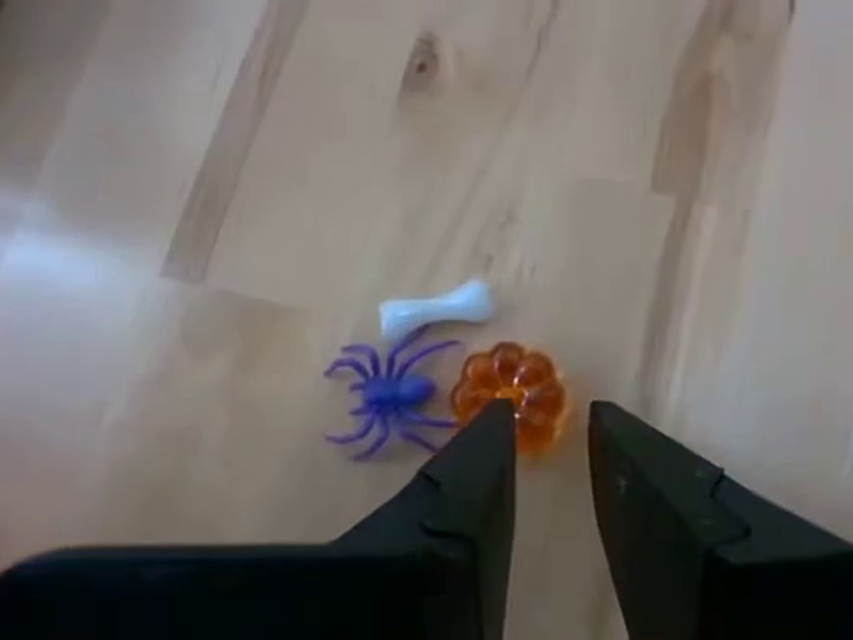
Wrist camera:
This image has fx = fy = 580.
The distance from the gripper fingertips to the small purple plastic spider is what?
Answer:
38 mm
What's the fingertip-to-target distance if the target is the white bone?
Answer:
35 mm
